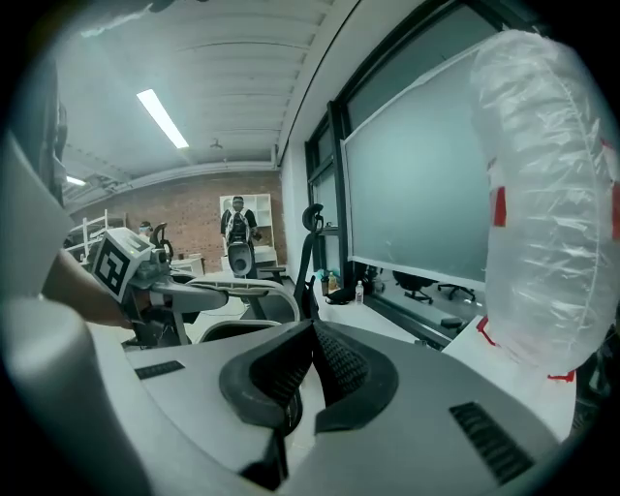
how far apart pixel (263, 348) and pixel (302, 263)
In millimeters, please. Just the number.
719

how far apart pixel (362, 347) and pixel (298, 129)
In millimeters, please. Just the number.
2569

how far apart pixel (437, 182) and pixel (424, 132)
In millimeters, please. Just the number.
322

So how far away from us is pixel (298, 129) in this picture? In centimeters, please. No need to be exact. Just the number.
183

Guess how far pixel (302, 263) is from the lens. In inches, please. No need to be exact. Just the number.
31

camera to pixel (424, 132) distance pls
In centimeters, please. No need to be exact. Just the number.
59

